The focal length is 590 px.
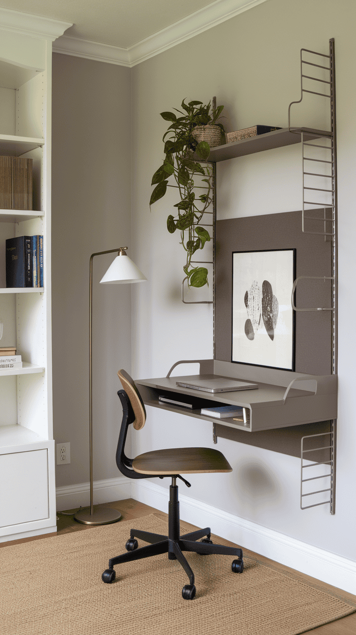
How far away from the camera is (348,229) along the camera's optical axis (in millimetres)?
2354

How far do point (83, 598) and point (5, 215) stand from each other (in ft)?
5.96

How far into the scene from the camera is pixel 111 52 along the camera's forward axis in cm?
352

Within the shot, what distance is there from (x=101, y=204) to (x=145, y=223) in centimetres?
29

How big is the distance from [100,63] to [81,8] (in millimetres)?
579

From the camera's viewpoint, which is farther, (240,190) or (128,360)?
(128,360)

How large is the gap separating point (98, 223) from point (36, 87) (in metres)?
0.84

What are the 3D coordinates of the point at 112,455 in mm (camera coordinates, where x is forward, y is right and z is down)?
(3633, -402, 848)

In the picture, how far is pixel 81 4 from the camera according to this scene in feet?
9.52

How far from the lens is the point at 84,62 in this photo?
3.47 m

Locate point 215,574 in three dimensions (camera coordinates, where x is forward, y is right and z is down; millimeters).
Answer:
(2547, 159, 1104)

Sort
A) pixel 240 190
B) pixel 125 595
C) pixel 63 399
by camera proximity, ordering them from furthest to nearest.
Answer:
pixel 63 399 > pixel 240 190 > pixel 125 595

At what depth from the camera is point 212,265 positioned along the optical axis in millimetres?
3098

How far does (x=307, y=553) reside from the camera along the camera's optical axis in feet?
8.43

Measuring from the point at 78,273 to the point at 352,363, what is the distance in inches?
69.6

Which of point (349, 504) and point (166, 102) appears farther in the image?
point (166, 102)

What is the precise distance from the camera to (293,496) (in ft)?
8.64

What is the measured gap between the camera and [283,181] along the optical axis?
2.65 metres

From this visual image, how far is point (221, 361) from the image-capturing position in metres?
3.02

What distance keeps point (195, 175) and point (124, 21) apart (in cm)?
90

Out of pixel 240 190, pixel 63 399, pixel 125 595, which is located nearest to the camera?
pixel 125 595

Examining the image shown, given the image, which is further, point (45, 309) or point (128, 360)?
point (128, 360)

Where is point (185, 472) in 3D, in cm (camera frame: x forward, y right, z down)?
(240, 3, 63)
